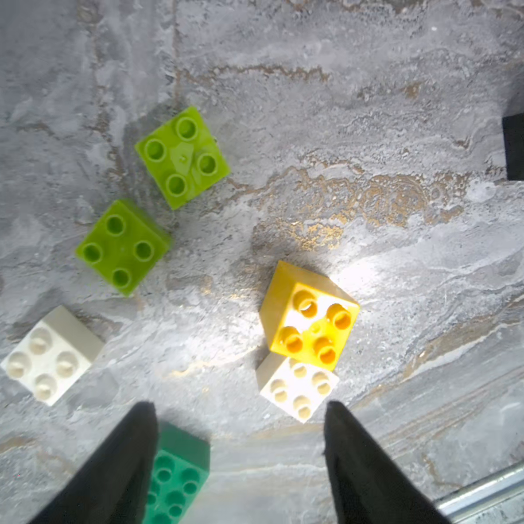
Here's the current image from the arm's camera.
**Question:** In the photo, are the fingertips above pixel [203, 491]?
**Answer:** yes

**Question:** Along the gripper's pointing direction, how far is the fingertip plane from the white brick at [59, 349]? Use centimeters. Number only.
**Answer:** 5.0

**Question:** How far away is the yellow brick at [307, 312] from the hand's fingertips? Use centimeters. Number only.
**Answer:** 5.2

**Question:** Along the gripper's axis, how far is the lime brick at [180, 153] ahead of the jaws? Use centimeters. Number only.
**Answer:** 7.4

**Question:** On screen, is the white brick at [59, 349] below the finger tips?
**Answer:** no

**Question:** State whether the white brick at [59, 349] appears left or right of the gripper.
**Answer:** left

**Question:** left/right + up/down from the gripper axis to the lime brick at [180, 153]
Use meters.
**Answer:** left by 0.027, up by 0.066

